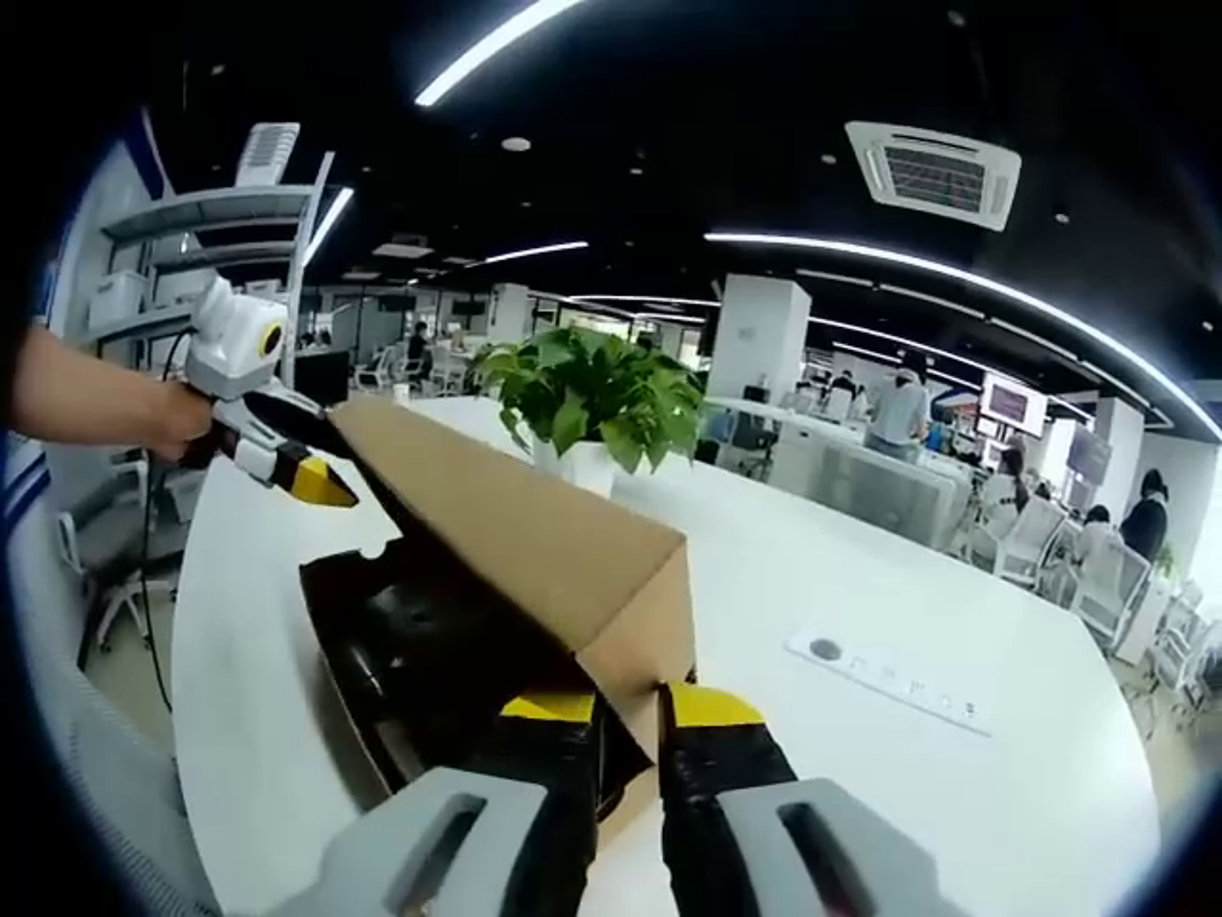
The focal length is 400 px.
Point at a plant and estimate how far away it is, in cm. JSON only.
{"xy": [575, 383], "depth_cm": 56.9}
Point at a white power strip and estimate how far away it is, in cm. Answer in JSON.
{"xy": [854, 663], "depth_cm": 38.0}
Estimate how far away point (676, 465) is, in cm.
107.0
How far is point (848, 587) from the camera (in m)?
0.55
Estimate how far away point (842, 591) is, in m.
0.54
